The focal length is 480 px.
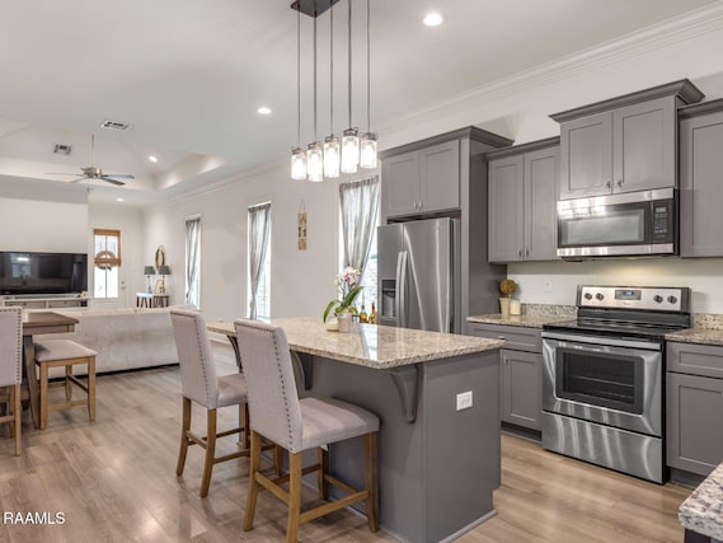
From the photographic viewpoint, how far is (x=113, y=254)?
11256mm

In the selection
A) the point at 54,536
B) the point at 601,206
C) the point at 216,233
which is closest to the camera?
the point at 54,536

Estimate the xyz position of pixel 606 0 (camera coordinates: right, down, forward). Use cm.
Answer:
(155, -171, 302)

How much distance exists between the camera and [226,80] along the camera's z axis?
4.26m

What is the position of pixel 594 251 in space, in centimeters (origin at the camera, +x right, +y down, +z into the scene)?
(165, -14, 340)

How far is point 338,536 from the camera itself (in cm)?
233

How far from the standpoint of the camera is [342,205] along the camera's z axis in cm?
596

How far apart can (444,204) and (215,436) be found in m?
2.63

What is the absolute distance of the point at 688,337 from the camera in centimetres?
280

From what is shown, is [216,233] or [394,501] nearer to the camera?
[394,501]

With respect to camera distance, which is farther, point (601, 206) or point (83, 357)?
point (83, 357)

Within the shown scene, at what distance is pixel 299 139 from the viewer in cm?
560

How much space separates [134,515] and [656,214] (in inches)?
141

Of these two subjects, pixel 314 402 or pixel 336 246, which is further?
pixel 336 246

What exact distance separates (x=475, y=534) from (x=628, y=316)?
6.61ft

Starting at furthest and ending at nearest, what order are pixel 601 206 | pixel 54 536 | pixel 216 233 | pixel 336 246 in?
pixel 216 233, pixel 336 246, pixel 601 206, pixel 54 536

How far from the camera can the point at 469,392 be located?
7.80 feet

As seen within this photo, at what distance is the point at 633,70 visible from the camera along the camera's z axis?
356 cm

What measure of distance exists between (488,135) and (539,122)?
1.46ft

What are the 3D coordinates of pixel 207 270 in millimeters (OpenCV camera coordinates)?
(-2892, -24, 8933)

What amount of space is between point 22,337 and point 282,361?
2.73 m

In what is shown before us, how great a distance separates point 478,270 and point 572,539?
221cm

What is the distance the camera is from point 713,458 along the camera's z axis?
8.90 feet
